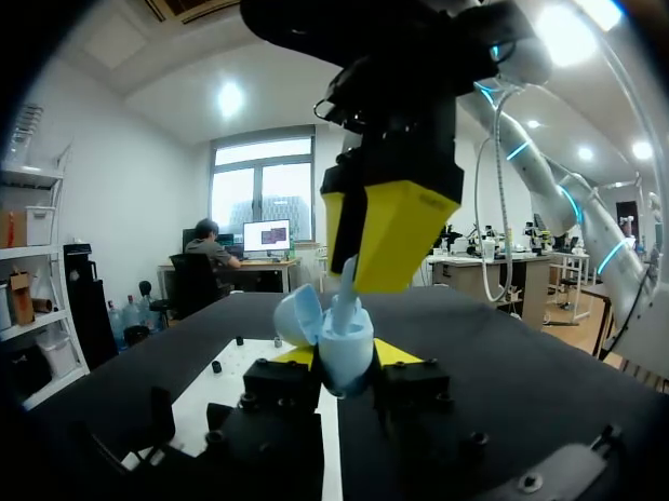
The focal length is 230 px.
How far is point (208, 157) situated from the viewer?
2.89 metres

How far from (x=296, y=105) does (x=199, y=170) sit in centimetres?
173.4

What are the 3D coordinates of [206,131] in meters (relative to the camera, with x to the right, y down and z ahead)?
(-1.690, -1.568, 2.345)

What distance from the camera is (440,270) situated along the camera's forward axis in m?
1.59

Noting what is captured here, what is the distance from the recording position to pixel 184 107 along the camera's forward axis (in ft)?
5.67

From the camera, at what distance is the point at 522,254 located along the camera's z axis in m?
1.30

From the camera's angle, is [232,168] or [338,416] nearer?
[338,416]

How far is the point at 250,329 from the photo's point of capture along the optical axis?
1.210ft

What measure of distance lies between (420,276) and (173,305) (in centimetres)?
246.6

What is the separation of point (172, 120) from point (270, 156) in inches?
59.32

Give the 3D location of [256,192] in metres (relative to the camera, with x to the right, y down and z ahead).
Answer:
(-1.073, -0.795, 2.934)

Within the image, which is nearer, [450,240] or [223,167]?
[450,240]

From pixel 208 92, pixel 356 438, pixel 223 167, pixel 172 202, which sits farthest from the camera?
pixel 223 167

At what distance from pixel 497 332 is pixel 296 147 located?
314.1 cm

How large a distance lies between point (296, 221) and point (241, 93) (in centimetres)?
175.6

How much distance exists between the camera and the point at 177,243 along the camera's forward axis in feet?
7.91

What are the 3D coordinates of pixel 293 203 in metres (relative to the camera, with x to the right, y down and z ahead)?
(-0.543, -0.620, 2.927)

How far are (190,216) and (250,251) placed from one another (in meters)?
1.18

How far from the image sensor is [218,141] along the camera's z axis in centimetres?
282.1

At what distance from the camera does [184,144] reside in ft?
7.81

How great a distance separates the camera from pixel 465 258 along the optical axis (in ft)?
4.58

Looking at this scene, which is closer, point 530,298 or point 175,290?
point 530,298

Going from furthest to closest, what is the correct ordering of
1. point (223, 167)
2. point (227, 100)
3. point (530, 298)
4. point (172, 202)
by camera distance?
point (223, 167) → point (172, 202) → point (227, 100) → point (530, 298)
